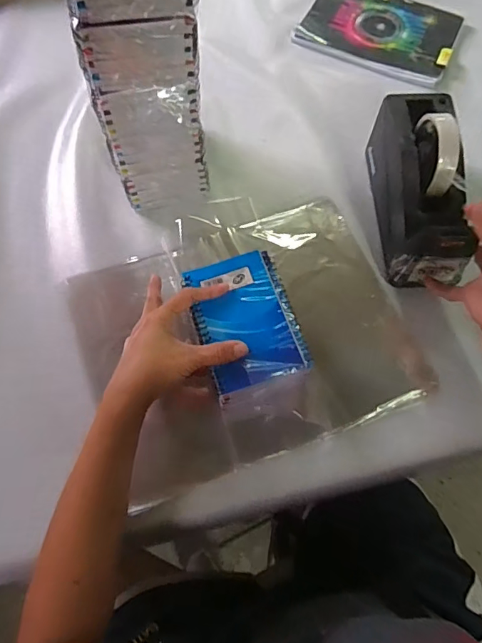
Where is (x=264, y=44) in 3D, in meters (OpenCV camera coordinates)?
(0.034, -0.396, 0.661)

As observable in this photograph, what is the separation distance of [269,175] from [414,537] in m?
0.476

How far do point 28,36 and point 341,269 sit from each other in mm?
568

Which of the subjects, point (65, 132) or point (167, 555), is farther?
point (167, 555)

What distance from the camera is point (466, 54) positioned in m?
0.663

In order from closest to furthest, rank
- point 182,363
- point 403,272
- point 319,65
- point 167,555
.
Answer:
point 182,363 → point 403,272 → point 319,65 → point 167,555

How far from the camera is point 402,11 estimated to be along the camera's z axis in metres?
0.688

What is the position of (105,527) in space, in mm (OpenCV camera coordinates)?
(-110, 167, 374)

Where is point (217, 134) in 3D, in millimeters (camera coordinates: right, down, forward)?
(-31, -247, 609)

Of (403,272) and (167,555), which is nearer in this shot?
(403,272)

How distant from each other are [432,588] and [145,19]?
0.620 meters

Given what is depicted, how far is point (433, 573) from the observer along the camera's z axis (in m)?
0.529

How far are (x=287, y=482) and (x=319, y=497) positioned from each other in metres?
0.037

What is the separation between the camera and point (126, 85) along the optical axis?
403mm

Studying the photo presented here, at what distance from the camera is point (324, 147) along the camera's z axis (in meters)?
0.604

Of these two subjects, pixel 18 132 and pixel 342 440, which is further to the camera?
pixel 18 132

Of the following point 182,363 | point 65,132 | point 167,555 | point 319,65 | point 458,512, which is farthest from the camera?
point 458,512

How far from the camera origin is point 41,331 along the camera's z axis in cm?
49.2

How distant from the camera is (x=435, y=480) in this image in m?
1.230

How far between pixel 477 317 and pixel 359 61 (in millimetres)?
429

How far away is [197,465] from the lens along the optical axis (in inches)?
17.88

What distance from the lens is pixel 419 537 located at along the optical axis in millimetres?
550

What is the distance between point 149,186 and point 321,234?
8.14 inches
